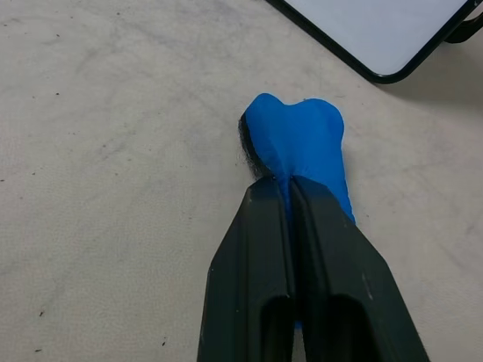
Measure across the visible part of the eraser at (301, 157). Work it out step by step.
Real span ≈ 3.4 cm
Edge pixels: (250, 164), (341, 153)
Span in the image = √((341 − 250)² + (164 − 153)²) = 92 px
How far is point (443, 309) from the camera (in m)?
0.12
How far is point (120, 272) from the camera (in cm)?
9.6
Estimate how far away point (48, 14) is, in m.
0.14
